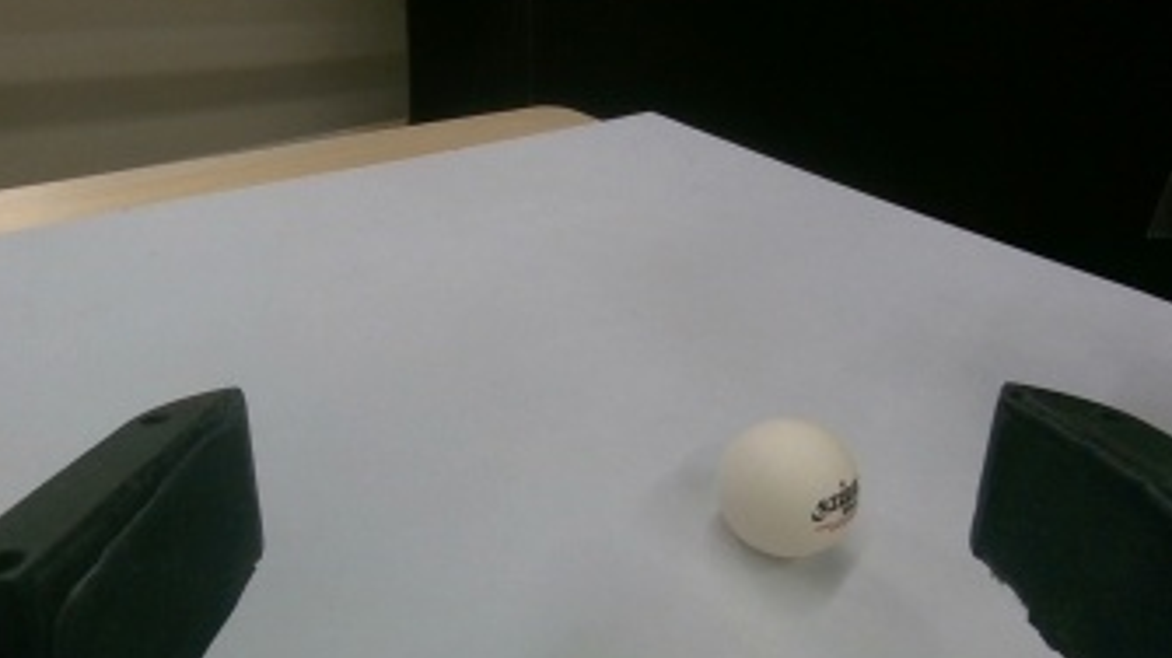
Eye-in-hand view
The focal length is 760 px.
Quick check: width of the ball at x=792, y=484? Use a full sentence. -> The width of the ball at x=792, y=484 is 3.7 centimeters.
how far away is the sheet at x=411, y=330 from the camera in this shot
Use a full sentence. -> The sheet at x=411, y=330 sits 30.3 centimeters from the camera.
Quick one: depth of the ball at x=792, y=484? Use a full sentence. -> The camera sees the ball at x=792, y=484 at a depth of 20.4 centimeters.
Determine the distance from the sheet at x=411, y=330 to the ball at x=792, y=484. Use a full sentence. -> The 3D distance between the sheet at x=411, y=330 and the ball at x=792, y=484 comes to 16.2 centimeters.
